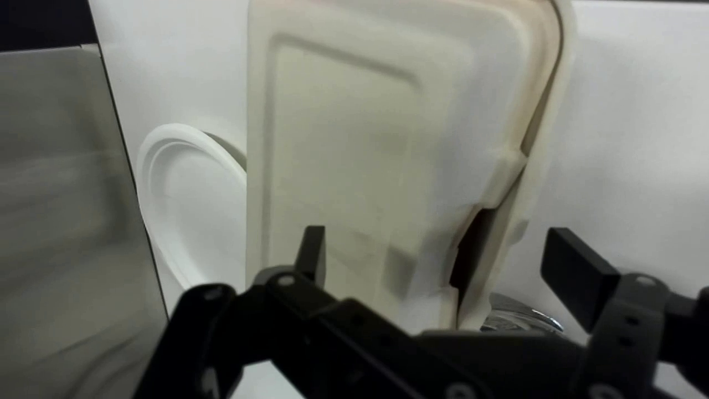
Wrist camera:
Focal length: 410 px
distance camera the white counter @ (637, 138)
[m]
0.175 m
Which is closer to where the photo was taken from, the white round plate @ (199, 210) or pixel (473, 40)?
pixel (473, 40)
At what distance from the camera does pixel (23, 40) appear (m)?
0.376 m
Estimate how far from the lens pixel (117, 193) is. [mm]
480 mm
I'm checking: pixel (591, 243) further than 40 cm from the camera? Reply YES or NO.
NO
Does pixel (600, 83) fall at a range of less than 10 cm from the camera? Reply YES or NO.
NO
